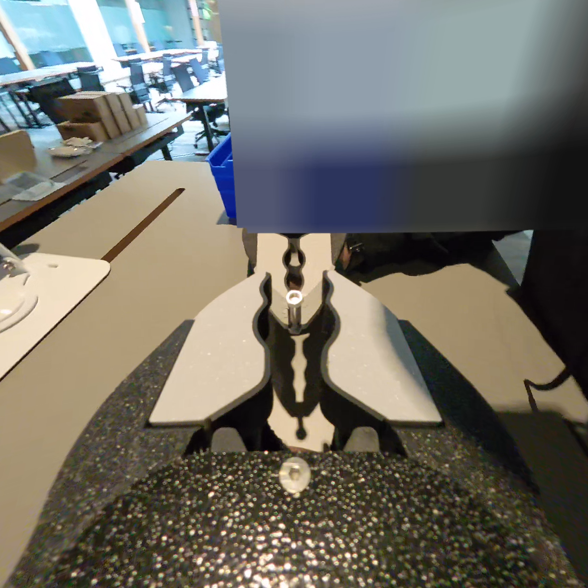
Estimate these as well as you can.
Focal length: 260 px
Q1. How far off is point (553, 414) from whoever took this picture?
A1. 23.3 cm

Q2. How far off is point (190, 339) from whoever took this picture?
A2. 8.6 cm

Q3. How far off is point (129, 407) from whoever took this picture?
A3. 6.6 cm

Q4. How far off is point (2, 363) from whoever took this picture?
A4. 27.4 cm

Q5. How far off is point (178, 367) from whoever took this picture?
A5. 7.6 cm

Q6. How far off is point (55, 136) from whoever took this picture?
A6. 387.4 cm

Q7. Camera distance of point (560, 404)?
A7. 23.9 cm

